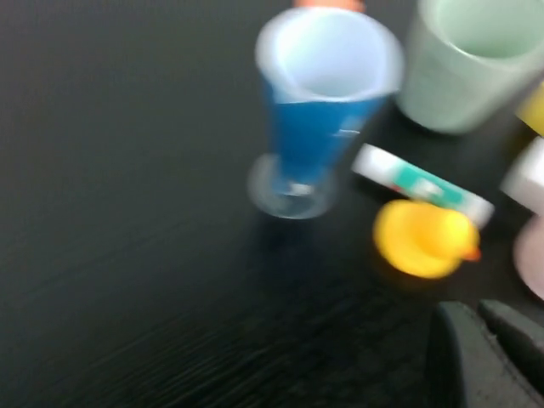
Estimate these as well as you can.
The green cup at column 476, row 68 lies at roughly 0.282 metres from the camera.
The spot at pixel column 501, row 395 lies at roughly 0.078 metres from the camera.
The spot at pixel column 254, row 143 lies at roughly 0.357 metres from the camera.
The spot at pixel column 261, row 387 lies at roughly 0.281 metres from the camera.
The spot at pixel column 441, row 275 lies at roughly 0.316 metres from the camera.
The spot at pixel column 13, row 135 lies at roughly 0.349 metres from the camera.
